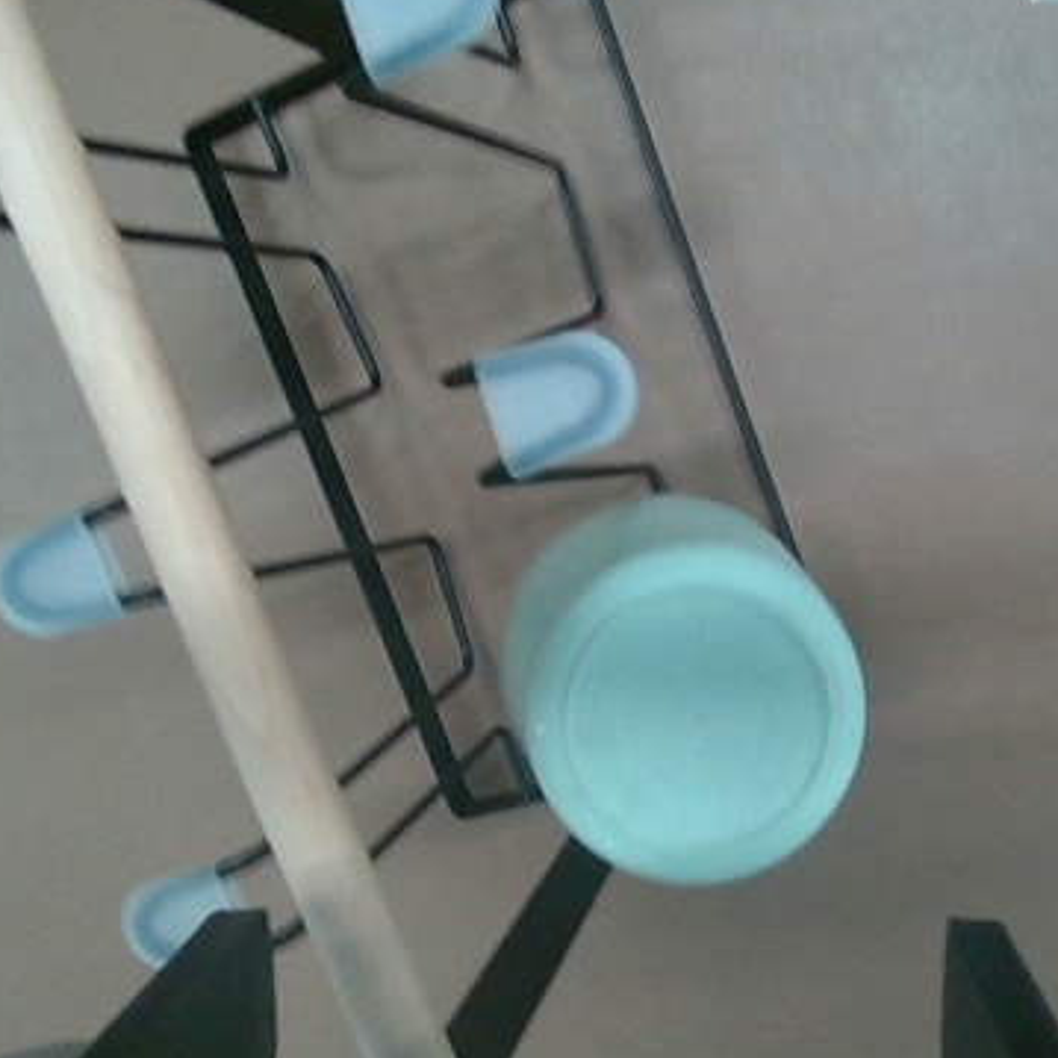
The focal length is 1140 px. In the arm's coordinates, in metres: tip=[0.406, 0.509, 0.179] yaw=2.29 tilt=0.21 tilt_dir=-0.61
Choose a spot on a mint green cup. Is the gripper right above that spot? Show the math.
Mint green cup: at (682, 679)
Going straight down, the gripper lands at: (684, 812)
Gap right in the image ≈ 0.000 m
Gap up in the image ≈ 0.025 m
Image right, in the arm's axes = (cos(yaw), sin(yaw)) = (cos(2.29), sin(2.29)) = (-0.659, 0.752)
Image up, in the arm's axes = (-sin(yaw), cos(yaw)) = (-0.752, -0.659)
Move = gap right × image right + gap up × image up = 0.000 × (-0.659, 0.752) + 0.025 × (-0.752, -0.659) = (-0.019, -0.016) m
Target = tip + move = (0.406, 0.509) + (-0.019, -0.016) = (0.387, 0.493) m
Distance to move = √((-0.019)² + (-0.016)²) = 0.025 m
Lined up (within 0.02 m)? 0.025 ≥ 0.02, so no
